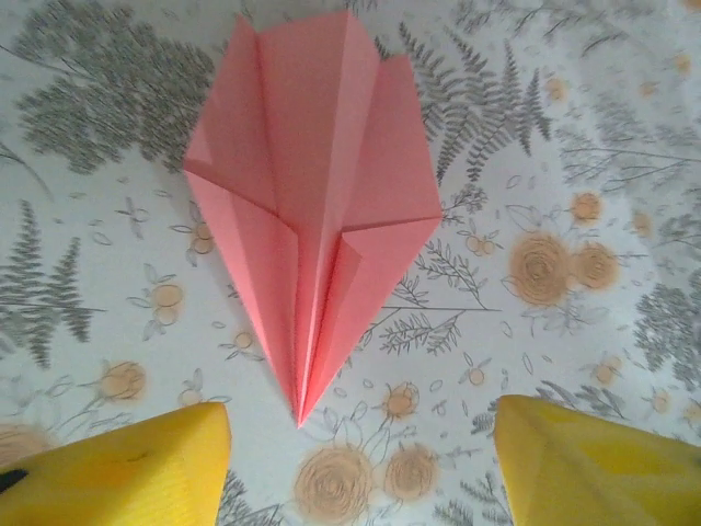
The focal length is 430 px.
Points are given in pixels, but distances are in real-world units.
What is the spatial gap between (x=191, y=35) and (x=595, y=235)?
0.27 m

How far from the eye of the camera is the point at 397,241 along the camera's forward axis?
0.757 ft

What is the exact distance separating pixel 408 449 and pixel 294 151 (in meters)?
0.17

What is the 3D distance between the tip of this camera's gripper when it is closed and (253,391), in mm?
135

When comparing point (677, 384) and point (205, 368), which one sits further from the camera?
point (677, 384)

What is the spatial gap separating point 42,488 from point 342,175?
176 mm

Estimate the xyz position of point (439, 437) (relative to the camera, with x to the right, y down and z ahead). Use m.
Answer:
(0.047, 0.097, 0.236)

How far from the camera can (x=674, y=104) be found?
1.006ft

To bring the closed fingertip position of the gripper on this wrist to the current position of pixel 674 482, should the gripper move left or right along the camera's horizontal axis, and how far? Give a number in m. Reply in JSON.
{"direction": "right", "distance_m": 0.042}

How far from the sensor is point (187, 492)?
0.242ft

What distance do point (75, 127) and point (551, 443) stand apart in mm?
239

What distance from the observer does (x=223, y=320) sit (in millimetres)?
215

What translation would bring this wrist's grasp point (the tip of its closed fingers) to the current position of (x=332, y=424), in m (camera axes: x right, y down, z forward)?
(-0.013, 0.050, 0.129)

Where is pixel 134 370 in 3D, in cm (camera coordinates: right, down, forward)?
(-10.5, 5.1, 20.2)

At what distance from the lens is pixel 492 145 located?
0.869 ft

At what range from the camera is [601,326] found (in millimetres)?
271

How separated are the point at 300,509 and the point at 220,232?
0.14 m

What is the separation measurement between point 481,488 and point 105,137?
0.897 feet

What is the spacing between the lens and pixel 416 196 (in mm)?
236

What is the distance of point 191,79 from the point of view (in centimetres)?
22.4

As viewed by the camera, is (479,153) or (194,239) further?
(479,153)

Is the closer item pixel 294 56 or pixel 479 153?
pixel 294 56

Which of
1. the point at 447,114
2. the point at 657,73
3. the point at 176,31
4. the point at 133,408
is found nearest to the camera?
the point at 133,408

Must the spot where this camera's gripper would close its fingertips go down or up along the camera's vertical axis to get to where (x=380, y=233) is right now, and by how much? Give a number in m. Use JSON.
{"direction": "up", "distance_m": 0.050}

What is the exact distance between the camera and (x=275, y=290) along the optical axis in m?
0.21

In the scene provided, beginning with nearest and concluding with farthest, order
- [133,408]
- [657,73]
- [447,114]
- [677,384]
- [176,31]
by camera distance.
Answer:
[133,408]
[176,31]
[447,114]
[677,384]
[657,73]

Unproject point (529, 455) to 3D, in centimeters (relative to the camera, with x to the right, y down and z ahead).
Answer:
(3.2, 3.5, 7.6)
